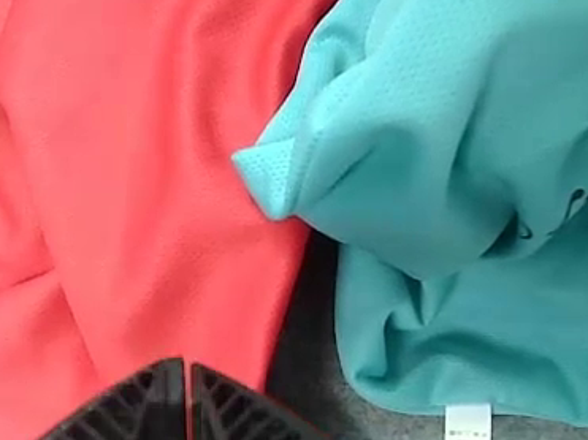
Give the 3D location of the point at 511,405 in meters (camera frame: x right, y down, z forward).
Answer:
(0.067, 0.058, 0.227)

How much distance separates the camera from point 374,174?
0.151m

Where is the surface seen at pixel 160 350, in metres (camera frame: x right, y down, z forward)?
(-0.037, 0.037, 0.197)

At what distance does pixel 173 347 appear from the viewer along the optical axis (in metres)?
0.196

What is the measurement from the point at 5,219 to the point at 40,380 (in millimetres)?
56

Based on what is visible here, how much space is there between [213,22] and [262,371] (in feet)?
0.318

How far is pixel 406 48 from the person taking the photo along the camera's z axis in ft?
0.432

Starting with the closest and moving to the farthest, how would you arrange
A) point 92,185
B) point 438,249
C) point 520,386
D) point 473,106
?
point 473,106 → point 438,249 → point 92,185 → point 520,386

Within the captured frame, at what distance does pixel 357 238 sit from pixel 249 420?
0.067m

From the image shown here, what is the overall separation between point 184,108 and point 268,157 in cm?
4.0

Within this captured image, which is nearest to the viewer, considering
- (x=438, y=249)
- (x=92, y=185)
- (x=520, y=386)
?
(x=438, y=249)

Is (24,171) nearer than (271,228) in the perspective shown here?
No

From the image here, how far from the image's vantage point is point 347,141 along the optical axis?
141mm

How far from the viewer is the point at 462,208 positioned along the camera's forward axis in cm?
16.2

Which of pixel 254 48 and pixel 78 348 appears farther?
pixel 78 348

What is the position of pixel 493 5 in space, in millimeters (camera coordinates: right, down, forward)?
(34, -37, 131)

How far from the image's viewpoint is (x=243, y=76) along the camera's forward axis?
196 millimetres

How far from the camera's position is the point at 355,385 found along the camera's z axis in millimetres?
221

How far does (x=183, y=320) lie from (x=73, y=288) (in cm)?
3.5

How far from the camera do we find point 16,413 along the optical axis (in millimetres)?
237

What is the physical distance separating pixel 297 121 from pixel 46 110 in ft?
0.258

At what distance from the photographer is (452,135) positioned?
0.448 feet
